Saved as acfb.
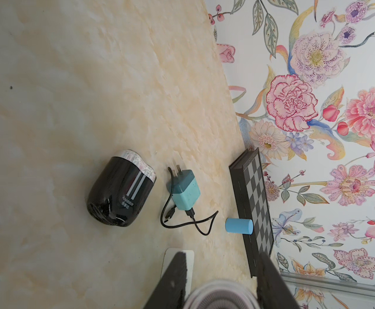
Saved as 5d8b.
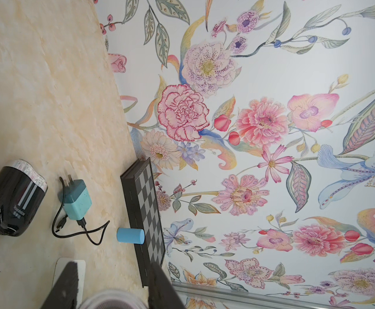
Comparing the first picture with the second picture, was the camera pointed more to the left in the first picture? yes
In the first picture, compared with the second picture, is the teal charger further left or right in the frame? right
